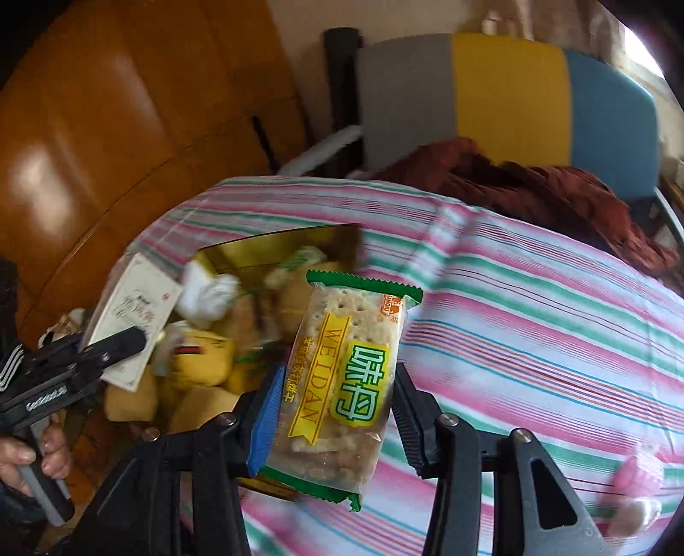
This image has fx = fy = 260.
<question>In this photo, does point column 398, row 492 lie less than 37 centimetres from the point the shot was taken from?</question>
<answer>yes</answer>
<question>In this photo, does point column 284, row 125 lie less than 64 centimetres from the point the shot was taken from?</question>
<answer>no</answer>
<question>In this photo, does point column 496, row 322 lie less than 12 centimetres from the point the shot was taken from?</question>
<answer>no</answer>
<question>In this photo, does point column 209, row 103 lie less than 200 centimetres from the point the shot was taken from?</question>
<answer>yes</answer>
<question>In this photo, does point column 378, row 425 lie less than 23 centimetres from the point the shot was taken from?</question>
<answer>yes</answer>
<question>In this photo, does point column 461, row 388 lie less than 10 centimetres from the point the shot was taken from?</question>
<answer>no</answer>
